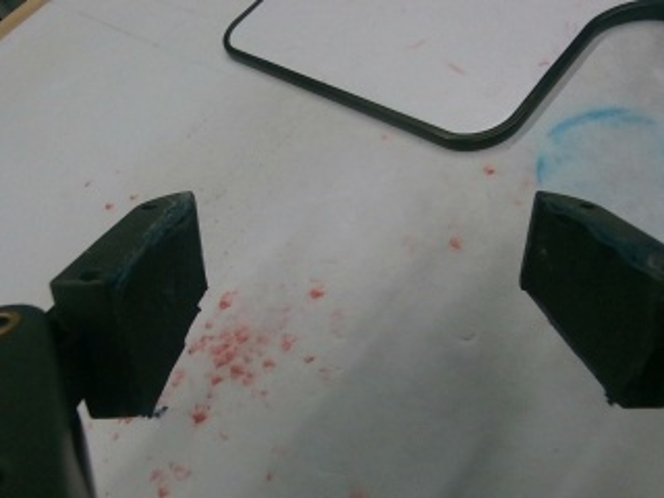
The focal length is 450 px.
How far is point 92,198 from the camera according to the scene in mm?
203

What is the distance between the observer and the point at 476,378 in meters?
0.117

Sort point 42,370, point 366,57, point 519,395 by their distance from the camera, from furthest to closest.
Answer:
point 366,57 → point 519,395 → point 42,370

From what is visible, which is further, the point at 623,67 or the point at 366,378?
the point at 623,67

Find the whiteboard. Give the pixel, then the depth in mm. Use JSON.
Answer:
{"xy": [420, 52], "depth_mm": 178}

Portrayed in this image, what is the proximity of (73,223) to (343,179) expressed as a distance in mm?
123

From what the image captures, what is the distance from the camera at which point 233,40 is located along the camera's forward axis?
22.6 cm

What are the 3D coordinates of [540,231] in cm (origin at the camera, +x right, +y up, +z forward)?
(4.5, 0.4, 9.7)

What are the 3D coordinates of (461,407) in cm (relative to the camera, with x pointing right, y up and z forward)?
(3.3, -4.1, 11.4)

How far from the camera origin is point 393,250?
143 millimetres

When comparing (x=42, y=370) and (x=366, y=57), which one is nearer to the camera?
(x=42, y=370)

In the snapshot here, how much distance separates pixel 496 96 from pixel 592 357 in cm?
10.3

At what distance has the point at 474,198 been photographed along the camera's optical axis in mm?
143

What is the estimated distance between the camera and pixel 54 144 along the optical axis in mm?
235

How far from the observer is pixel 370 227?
0.150 metres

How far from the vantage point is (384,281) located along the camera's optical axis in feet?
0.454

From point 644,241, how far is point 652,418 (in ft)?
0.164

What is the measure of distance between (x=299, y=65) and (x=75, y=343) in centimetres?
15.9
